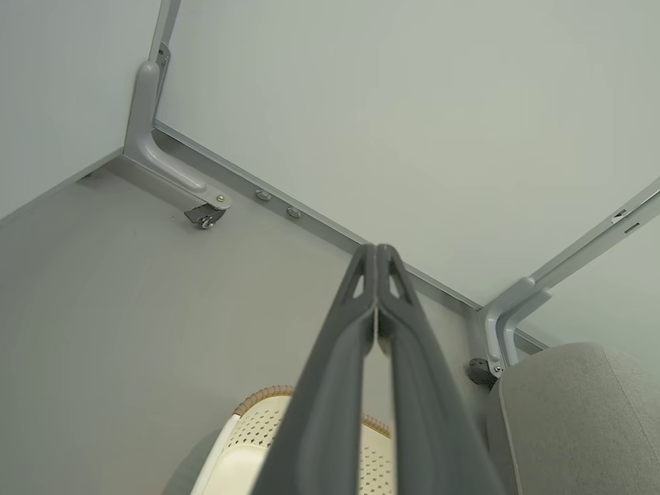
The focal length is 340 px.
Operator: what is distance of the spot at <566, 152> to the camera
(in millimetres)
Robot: 583
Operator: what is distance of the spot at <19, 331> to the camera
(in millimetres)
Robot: 435
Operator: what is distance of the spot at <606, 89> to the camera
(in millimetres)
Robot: 506
